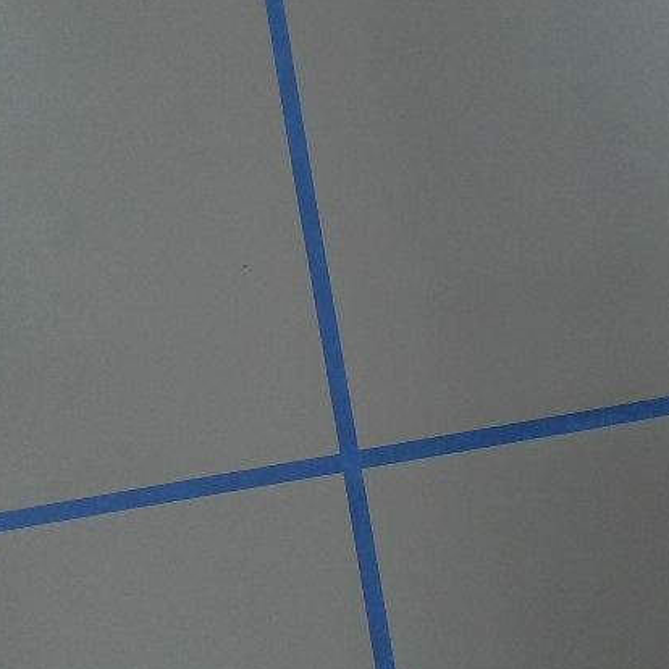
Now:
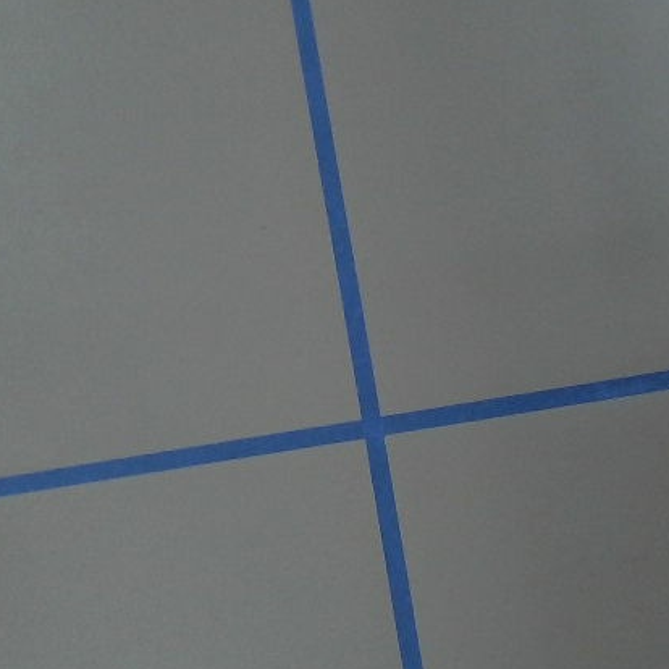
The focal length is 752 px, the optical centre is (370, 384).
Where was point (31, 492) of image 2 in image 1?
[18, 524]
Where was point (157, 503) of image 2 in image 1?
[141, 535]
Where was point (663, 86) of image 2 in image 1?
[631, 129]
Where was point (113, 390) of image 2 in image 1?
[99, 425]
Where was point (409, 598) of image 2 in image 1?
[386, 628]
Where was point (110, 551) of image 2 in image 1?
[95, 583]
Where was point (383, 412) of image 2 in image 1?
[361, 446]
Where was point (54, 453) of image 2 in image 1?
[41, 486]
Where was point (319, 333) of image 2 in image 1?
[298, 369]
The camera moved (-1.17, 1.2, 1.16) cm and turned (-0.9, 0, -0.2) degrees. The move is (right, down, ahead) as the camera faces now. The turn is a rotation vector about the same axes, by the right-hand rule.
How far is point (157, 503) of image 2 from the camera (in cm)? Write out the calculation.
Same point in image 1: (141, 535)
Lens distortion: small
Corrected for the turn = (141, 535) rotated by (0.9, 0, 0.2) degrees = (141, 522)
Parallax in y = 522 - 503 = 19 px
Pixels from centre = 522 - 384 = 138 px
Depth = (focal length * move down - pixels from centre * move ahead) / parallax = (752 * 1.2 - 138 * 1.16) / 19 = (902.4 - 160.08) / 19 = 742.32 / 19 = 39.1 cm
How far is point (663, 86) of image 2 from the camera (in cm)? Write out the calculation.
Same point in image 1: (631, 129)
Lens distortion: small
Corrected for the turn = (631, 129) rotated by (0.9, 0, 0.2) degrees = (633, 117)
Parallax in y = 117 - 86 = 31 px
Pixels from centre = 117 - 384 = -267 px
Depth = (focal length * move down - pixels from centre * move ahead) / parallax = (752 * 1.2 - (-267) * 1.16) / 31 = (902.4 - (-309.72)) / 31 = 1212.12 / 31 = 39.1 cm
